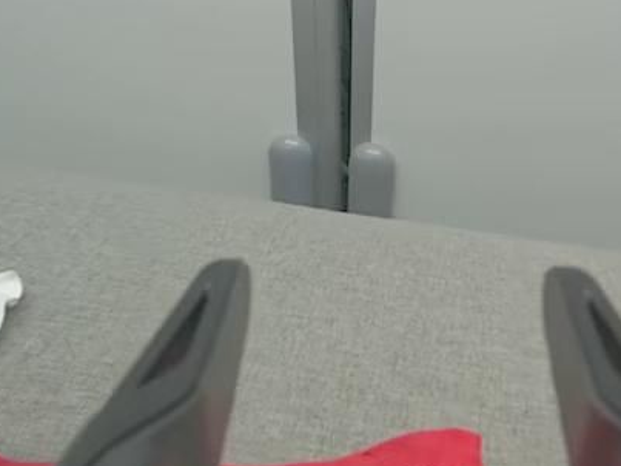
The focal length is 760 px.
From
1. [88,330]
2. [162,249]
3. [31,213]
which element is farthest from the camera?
[31,213]

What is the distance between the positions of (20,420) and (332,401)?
3.78 inches

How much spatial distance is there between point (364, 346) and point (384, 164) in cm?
36.9

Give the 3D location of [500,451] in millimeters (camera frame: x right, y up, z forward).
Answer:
(59, -68, 228)

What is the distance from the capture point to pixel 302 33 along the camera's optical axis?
22.86 inches

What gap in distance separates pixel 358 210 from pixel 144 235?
12.93 inches

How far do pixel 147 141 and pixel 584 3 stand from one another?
0.380 metres

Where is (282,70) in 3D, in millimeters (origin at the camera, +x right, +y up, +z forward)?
(-21, 129, 601)

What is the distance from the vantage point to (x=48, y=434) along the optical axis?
0.238 m

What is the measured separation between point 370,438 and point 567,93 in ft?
1.289

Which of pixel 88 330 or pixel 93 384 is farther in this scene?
pixel 88 330

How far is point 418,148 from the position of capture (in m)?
0.610

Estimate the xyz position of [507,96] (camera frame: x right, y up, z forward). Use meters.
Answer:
(0.149, 0.104, 0.559)

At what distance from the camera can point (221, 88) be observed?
24.63 inches

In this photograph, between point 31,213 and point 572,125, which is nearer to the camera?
point 31,213

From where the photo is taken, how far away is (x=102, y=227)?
34.4 centimetres

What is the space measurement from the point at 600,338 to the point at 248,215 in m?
0.279

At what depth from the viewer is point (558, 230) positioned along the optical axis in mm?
613

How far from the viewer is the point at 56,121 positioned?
0.693 metres

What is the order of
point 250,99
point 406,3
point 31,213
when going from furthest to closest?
point 250,99
point 406,3
point 31,213

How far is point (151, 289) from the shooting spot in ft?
0.981

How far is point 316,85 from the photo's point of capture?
0.605 meters
